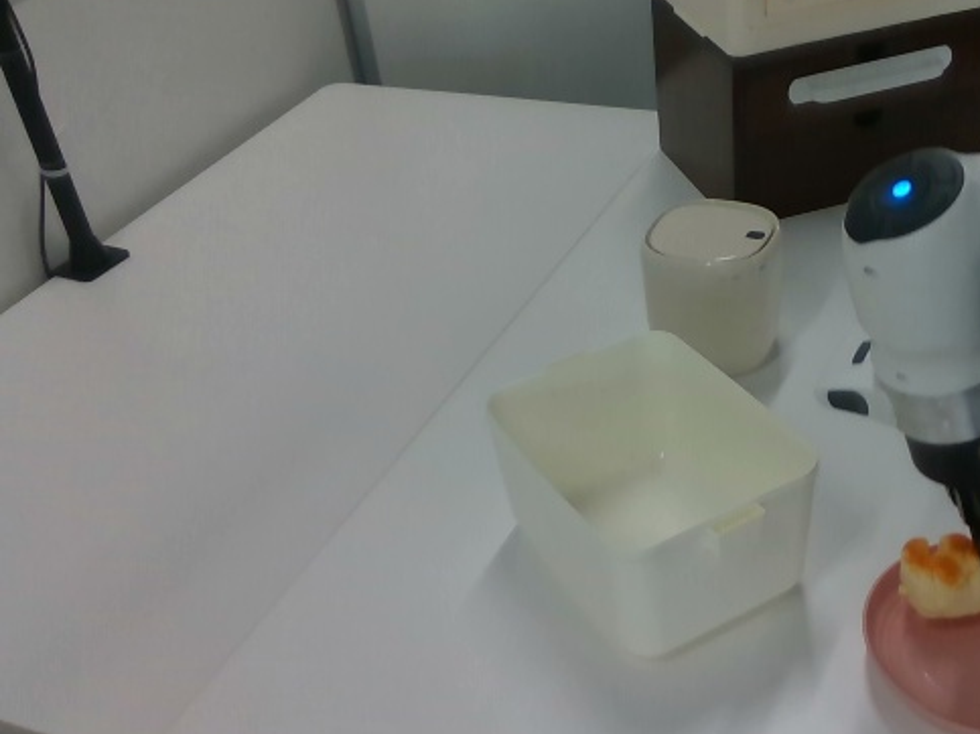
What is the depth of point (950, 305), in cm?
70.0
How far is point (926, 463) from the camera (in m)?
0.825
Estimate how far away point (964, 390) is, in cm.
75.0
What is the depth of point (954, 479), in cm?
82.0
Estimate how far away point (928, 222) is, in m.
0.672
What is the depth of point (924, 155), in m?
0.702
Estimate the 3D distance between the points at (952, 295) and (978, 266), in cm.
2.2
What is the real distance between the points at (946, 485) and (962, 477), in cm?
1.6
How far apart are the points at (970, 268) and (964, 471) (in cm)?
17.2
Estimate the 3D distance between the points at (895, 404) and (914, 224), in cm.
14.8
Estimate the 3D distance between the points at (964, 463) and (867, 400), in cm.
7.6
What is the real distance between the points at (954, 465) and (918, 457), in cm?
2.9
